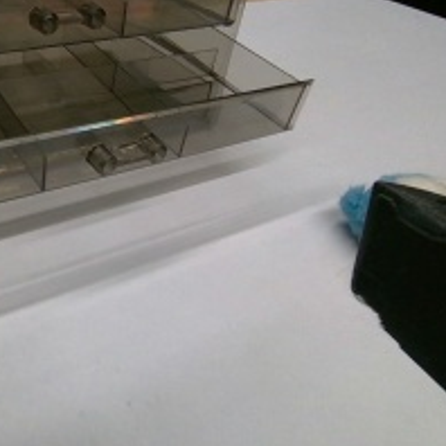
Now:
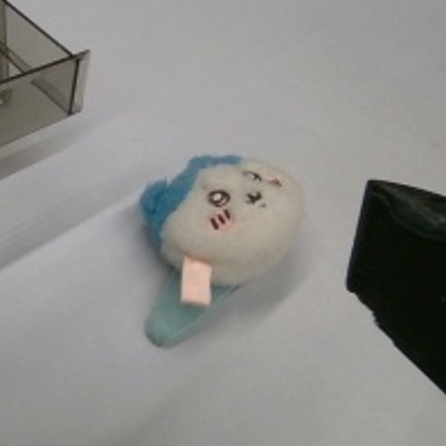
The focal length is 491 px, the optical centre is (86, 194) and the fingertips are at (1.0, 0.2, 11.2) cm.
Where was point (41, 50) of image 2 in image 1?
[266, 77]
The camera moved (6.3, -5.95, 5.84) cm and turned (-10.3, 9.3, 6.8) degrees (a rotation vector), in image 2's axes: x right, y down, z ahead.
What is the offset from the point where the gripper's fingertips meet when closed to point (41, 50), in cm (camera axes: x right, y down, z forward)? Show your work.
Same point in image 1: (266, 77)
Lens distortion: small
With the camera's turn undone = (266, 77) rotated by (10.3, -9.3, -6.8) degrees = (168, -31)
Parallax in x = 168 - 41 = 127 px
Pixels from centre = 168 - 86 = 82 px
Depth = (focal length * move right - pixels from centre * move ahead) / parallax = (491 * 6.3 - 82 * 5.84) / 127 = (3093.3 - 478.88) / 127 = 2614.42 / 127 = 20.6 cm
Right of the camera = (x - centre x) * depth / focal length = (41 - 86) * 20.6 / 491 = -1.9 cm
Down from the camera = (y - centre y) * depth / focal length = (50 - 194) * 20.6 / 491 = -6.0 cm
Offset = (right, down, depth) - fingertips = (-1.9, -6.0, 20.6) - (1.0, 0.2, 11.2) = (-2.9, -6.2, 9.4) cm
Would the fingertips close on that exact spot? no
